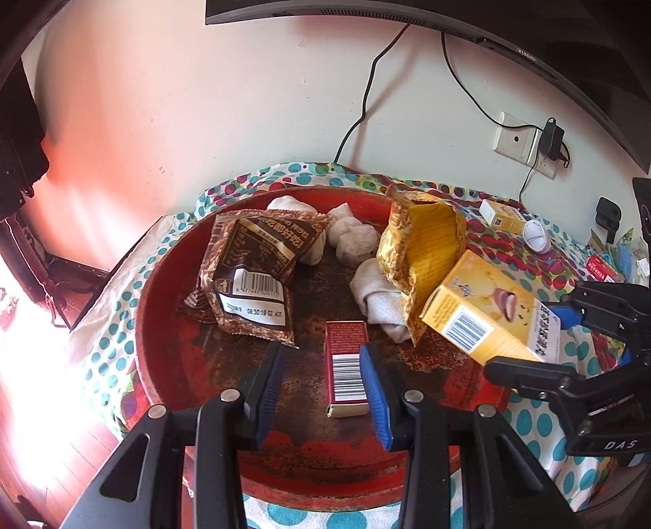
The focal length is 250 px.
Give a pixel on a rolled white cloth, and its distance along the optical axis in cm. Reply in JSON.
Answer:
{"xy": [379, 297], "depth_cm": 19.7}

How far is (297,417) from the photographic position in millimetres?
152

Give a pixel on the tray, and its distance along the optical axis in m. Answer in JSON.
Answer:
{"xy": [155, 309], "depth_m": 0.170}

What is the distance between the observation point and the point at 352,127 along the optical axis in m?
0.388

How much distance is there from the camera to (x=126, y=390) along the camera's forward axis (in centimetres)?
14.6

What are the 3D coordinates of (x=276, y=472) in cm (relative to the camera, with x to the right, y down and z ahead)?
(-2.8, 12.2, 12.3)

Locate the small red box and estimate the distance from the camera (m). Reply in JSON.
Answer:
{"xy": [346, 358], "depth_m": 0.156}

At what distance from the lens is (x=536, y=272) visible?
27.8 cm

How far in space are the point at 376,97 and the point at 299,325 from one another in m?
0.396

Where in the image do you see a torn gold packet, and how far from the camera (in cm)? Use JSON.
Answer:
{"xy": [423, 252], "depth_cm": 16.7}

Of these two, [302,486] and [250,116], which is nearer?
[302,486]

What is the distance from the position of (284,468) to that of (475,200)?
530mm

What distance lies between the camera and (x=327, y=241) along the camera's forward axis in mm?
286

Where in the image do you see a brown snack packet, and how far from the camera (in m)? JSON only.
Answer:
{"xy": [252, 277], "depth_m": 0.163}

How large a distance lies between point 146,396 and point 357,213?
313 mm

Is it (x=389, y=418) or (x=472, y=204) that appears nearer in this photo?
(x=389, y=418)

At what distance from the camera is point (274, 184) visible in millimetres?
377

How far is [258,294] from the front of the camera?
161 mm

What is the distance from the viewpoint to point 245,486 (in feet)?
0.290

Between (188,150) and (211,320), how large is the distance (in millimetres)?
477

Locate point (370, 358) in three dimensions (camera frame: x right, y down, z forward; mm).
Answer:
(21, 33, 102)

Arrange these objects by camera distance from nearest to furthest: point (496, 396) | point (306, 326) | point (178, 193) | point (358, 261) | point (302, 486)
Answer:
1. point (302, 486)
2. point (496, 396)
3. point (306, 326)
4. point (358, 261)
5. point (178, 193)

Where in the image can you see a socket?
[517,138]
